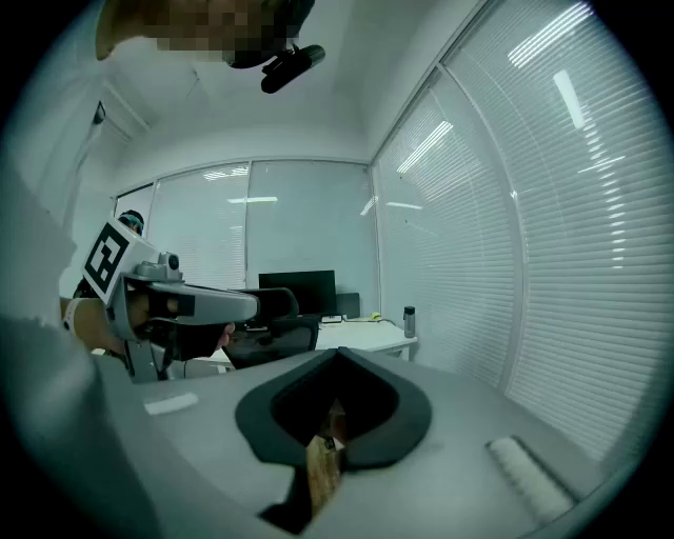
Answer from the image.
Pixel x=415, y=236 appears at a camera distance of 1.02 m.
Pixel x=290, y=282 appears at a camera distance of 1.25 m.
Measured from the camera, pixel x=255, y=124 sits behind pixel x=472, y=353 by 0.87 m.
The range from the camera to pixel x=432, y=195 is 0.82 m.
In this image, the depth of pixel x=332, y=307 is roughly 1.31 m.
